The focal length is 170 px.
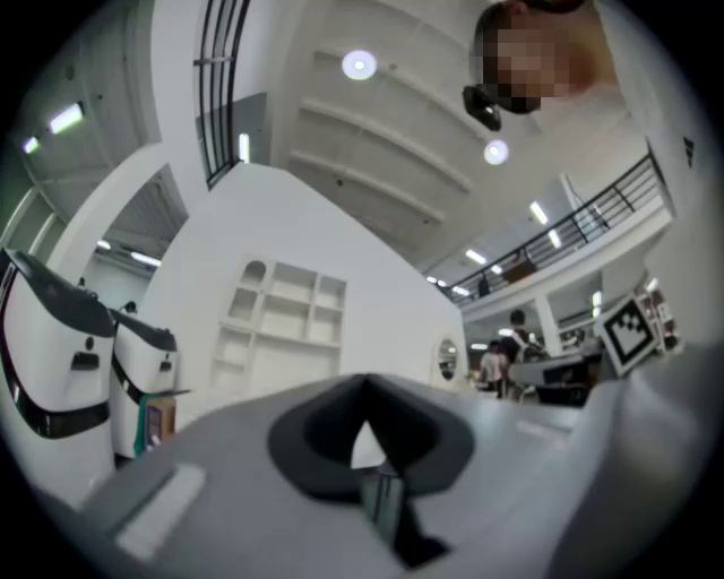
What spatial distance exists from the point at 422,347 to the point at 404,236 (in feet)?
17.33

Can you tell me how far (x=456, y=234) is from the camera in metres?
5.53

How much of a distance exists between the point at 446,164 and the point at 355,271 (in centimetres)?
489.0

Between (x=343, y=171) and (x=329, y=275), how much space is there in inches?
174.09

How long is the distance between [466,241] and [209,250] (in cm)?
662.0

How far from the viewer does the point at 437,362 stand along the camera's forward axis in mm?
1887

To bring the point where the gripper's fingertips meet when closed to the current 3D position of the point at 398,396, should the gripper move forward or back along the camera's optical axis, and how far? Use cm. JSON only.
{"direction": "back", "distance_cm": 2.3}

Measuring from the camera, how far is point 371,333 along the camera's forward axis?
1723mm

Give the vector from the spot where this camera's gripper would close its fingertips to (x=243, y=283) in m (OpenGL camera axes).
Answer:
(-0.992, 0.106, -1.132)

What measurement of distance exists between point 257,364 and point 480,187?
673.5 cm

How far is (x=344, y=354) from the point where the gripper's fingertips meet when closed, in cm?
151.9

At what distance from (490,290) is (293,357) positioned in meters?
5.61

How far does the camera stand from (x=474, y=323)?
4.69m

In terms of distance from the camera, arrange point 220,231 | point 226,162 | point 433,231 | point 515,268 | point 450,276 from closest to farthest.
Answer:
point 220,231 → point 226,162 → point 515,268 → point 433,231 → point 450,276

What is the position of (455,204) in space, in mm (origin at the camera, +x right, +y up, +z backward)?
(3173, 2942, -5070)

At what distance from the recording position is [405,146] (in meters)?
3.74

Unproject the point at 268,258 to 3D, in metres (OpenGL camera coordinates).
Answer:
(-0.816, 0.271, -1.355)

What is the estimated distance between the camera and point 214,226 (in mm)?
1433

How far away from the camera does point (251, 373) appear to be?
115.1 centimetres

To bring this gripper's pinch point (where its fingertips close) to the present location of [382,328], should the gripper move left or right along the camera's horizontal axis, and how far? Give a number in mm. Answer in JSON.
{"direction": "right", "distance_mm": 209}

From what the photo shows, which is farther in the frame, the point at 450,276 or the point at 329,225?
the point at 450,276

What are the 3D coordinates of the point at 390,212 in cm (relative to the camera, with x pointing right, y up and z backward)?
(95.5, 265.5, -547.7)

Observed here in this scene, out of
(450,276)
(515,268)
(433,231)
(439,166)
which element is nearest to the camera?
(515,268)

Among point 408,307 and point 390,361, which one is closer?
point 390,361

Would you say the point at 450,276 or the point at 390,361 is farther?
the point at 450,276

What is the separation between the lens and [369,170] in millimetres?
4487

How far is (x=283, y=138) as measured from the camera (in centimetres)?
305.2
